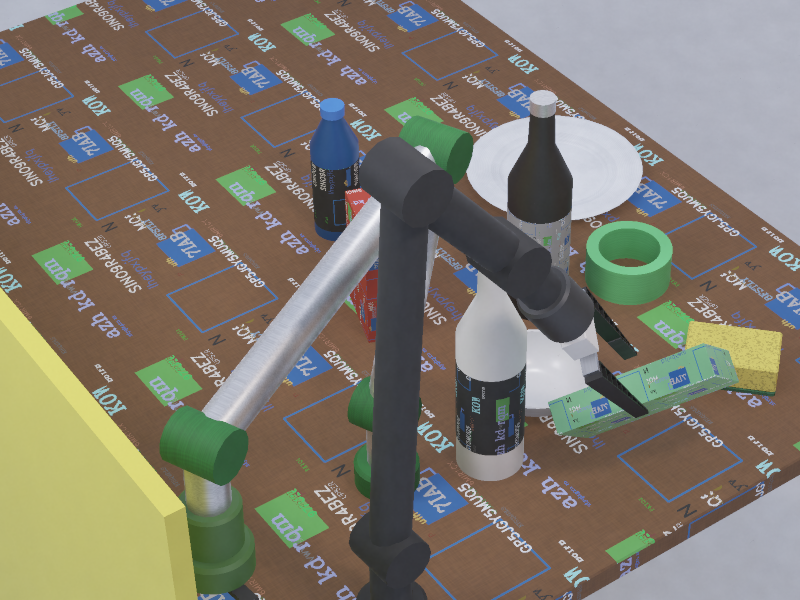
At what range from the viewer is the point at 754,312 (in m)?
2.363

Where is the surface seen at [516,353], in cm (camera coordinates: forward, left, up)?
(204.6, -12.2, -5.6)

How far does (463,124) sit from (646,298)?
43.8 cm

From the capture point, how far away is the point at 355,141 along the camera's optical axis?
7.917 ft

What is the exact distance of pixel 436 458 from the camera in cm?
218.5

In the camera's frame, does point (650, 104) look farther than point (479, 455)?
Yes

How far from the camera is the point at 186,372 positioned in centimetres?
230.2

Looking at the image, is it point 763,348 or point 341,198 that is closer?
point 763,348

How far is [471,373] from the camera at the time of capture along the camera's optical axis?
6.761 feet

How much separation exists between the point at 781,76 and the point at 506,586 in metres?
2.411

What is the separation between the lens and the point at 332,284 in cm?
185.5

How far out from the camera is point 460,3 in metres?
2.910

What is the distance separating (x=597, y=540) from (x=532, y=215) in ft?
1.305

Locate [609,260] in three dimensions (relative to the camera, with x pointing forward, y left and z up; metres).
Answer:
(2.442, -0.263, 0.050)

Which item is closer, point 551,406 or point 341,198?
point 551,406

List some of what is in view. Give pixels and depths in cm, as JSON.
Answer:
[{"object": "box", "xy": [648, 389], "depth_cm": 202.8}]

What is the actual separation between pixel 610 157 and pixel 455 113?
0.777 ft

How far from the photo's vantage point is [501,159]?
2.600 metres
